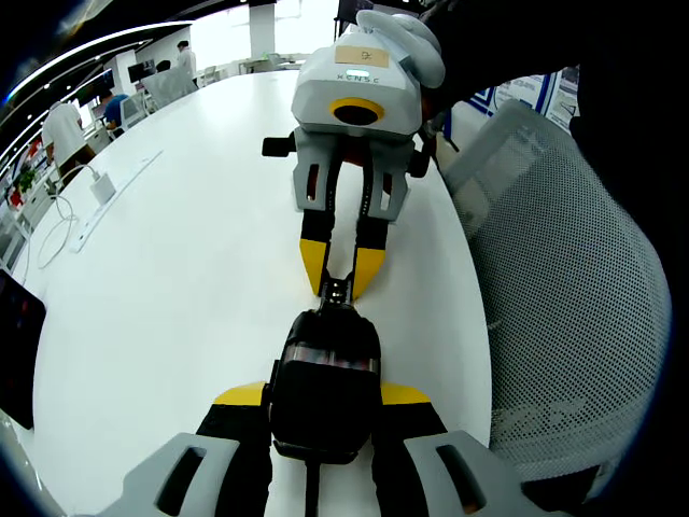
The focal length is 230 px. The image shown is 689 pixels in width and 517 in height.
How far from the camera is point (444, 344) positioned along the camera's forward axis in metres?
0.178

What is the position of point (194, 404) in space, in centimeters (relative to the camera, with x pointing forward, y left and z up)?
(13.4, 10.9, -10.3)

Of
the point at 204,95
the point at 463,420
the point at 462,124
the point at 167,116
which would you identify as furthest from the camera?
the point at 462,124

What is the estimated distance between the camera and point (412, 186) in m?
0.301

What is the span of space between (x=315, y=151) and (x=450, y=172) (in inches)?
11.54

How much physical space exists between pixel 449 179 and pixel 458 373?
318 mm

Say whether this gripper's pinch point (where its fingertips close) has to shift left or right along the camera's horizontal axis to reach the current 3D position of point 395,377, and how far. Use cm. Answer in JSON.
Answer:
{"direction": "right", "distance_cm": 4.5}

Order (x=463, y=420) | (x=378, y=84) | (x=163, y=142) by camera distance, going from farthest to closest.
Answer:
(x=163, y=142), (x=463, y=420), (x=378, y=84)

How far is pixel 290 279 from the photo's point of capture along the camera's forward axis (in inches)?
8.01

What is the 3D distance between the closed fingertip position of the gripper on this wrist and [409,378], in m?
0.077

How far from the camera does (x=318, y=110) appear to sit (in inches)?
3.99

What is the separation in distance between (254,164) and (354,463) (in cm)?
38.4

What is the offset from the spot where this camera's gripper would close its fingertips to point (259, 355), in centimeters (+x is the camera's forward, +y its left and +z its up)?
(4.8, 6.0, -0.6)

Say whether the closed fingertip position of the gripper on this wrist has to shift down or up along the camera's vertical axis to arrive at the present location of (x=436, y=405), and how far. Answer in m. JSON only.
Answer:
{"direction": "down", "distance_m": 0.048}

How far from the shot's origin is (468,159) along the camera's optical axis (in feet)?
0.979

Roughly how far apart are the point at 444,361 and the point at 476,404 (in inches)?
2.13

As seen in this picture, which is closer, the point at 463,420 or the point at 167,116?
the point at 463,420

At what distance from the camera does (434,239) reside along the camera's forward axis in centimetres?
24.5

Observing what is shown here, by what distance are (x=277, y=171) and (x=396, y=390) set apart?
0.307 m

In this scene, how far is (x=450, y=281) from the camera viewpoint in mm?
214

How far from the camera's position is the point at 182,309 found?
0.583 feet

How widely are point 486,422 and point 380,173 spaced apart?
0.744ft

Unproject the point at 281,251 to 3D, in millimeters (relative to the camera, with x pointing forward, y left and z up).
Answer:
(220, 50, 21)

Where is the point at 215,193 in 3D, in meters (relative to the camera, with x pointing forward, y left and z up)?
(0.270, 0.159, 0.107)

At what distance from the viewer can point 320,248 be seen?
6.76 inches

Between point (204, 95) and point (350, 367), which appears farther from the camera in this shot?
point (204, 95)
